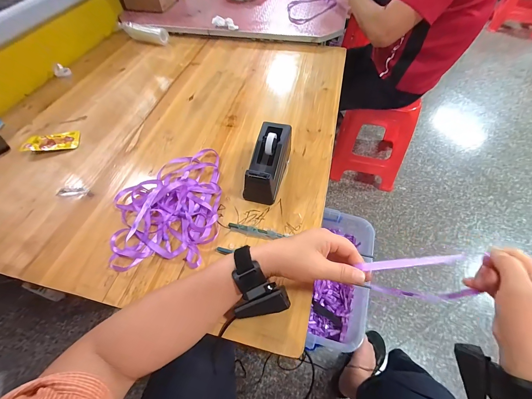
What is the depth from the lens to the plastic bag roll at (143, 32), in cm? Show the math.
Opposite edges: (119, 26), (168, 36)
Real size parallel to the image plane ≈ 17.3 cm
Apparent size = √((168 − 119)² + (36 − 26)²) = 50 px
Focal length ≈ 250 px
Distance from the camera = focal length × real size / apparent size = 250 × 17.3 / 50 = 86.5 cm
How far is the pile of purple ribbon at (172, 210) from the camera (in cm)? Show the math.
Opposite edges: (195, 153), (195, 268)
Real size parallel to the image plane ≈ 20.8 cm
Apparent size = 268 − 153 = 115 px
Distance from the camera = focal length × real size / apparent size = 250 × 20.8 / 115 = 45.2 cm
